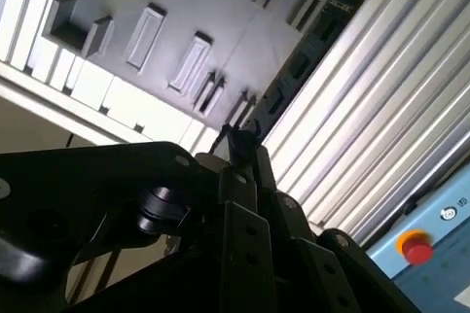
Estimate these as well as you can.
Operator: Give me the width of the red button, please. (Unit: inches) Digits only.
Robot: 1.1
